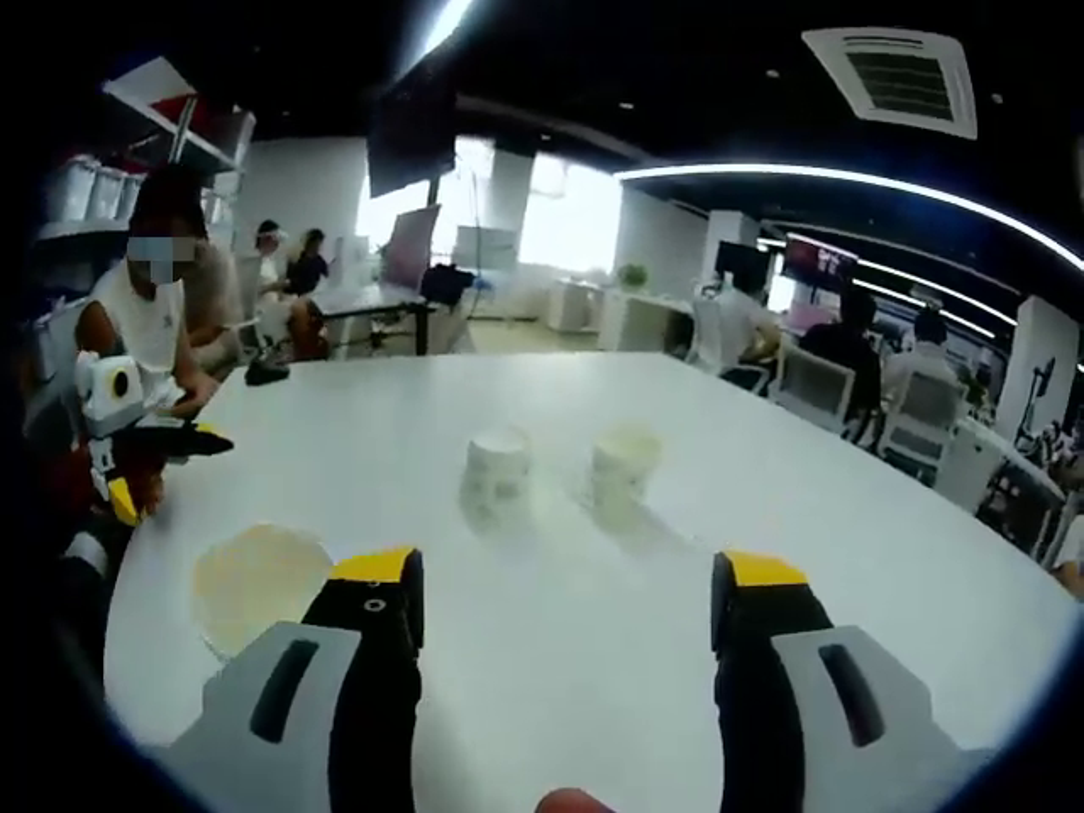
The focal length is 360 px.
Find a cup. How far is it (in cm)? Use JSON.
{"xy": [627, 453], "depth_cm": 32.1}
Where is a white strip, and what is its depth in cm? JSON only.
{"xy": [747, 168], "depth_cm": 316.1}
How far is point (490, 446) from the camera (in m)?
0.293
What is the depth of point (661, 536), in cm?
33.2
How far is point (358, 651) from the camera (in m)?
0.052
